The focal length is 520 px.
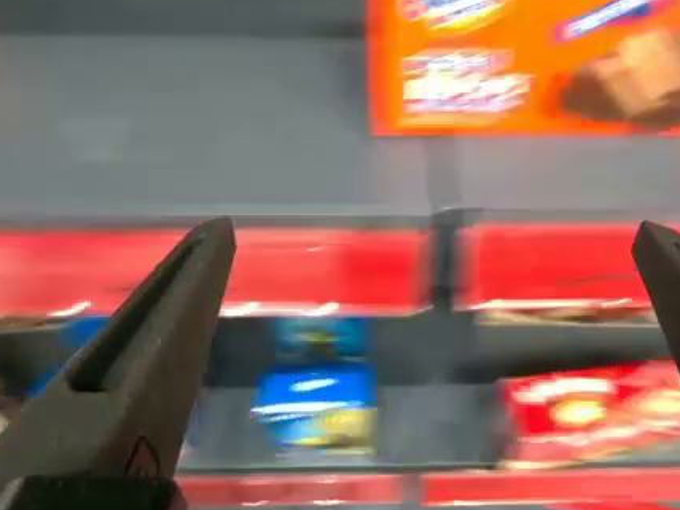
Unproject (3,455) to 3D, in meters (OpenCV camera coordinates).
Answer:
(-0.042, 0.025, 0.070)

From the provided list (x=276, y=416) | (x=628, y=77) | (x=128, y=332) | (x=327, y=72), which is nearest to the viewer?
(x=128, y=332)

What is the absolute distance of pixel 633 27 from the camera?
0.678 ft

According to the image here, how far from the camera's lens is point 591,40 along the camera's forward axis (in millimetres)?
213

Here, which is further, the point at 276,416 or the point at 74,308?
the point at 276,416

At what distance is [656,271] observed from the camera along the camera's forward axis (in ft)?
0.347

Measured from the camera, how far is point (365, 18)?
32.9cm

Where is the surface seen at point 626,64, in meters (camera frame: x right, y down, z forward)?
(0.129, -0.086, 0.220)

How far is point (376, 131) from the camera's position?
10.36 inches

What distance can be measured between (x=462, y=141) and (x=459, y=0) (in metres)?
0.069

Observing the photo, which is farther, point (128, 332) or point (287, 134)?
point (287, 134)

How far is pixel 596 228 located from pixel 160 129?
0.217 meters

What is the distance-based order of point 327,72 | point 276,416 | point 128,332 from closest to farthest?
1. point 128,332
2. point 327,72
3. point 276,416

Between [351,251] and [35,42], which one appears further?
[35,42]

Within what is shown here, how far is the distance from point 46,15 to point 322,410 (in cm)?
36.4

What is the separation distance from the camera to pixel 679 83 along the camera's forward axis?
0.224 meters

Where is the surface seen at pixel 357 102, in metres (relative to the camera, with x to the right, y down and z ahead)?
(0.010, -0.081, 0.279)

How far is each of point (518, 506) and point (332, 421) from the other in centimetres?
25.5

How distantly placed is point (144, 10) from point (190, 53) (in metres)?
0.064

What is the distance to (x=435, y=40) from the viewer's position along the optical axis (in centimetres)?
21.9

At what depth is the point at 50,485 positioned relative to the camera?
65mm

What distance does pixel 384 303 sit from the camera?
251 mm

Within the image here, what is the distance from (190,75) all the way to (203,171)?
0.080 meters
